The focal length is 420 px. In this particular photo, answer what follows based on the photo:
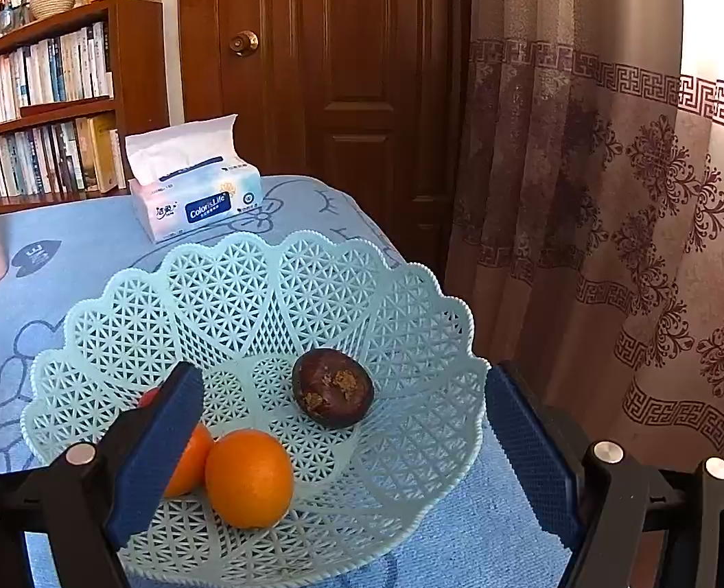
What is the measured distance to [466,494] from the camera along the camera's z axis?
0.176m

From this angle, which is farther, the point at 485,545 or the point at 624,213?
the point at 624,213

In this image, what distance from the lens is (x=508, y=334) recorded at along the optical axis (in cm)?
83.1

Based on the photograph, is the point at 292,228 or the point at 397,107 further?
the point at 397,107

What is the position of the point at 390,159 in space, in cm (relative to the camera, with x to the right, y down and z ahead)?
(8.0, -36.9, 112.1)

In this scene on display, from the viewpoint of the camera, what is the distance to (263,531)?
15.3cm

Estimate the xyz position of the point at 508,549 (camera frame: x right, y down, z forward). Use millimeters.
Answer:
(64, 111, 150)

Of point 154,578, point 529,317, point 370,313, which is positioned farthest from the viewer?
point 529,317

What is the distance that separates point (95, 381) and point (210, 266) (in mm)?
105

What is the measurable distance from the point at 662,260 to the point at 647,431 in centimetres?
24.2

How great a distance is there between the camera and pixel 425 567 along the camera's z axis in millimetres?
147

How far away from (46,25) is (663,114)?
1.384 meters

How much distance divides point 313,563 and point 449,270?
981 millimetres

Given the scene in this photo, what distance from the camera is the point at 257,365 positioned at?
245 millimetres

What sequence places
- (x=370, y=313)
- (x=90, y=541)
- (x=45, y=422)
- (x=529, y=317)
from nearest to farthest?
(x=90, y=541), (x=45, y=422), (x=370, y=313), (x=529, y=317)

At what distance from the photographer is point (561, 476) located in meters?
0.071

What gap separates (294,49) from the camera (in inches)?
38.09

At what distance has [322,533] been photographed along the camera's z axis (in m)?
0.149

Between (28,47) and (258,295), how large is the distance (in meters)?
1.231

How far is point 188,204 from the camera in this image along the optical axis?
378 mm

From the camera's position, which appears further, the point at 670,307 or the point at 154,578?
the point at 670,307

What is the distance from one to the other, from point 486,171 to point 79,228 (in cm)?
73.4

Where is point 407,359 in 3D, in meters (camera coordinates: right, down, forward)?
(0.024, 0.035, 0.221)
